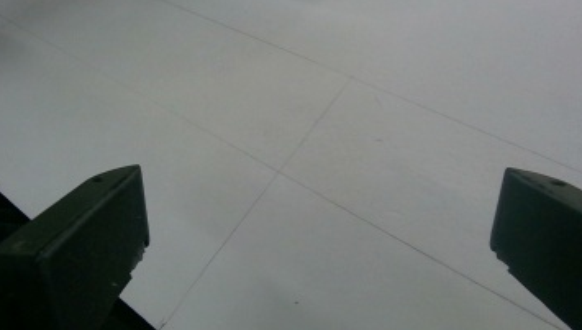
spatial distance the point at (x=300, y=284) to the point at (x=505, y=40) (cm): 23.4
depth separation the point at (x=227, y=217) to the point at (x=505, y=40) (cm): 5.6
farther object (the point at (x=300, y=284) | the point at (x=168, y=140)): point at (x=168, y=140)
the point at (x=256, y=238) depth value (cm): 20.2
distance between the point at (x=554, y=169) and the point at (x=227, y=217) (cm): 19.5
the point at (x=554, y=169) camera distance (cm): 21.1
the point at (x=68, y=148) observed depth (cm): 24.3
